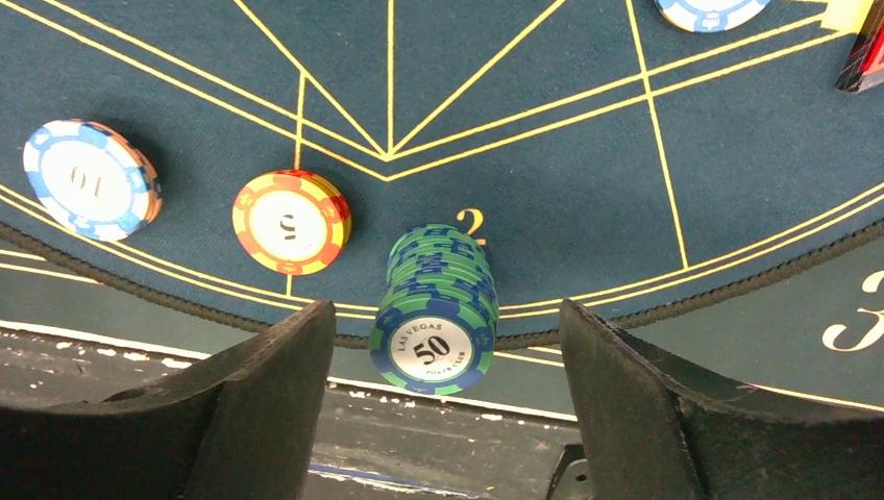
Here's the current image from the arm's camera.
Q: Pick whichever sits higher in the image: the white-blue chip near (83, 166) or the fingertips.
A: the white-blue chip near (83, 166)
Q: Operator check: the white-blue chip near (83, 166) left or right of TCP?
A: left
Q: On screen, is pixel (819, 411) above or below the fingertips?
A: below
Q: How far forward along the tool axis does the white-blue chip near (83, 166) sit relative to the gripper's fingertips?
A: about 4.3 cm
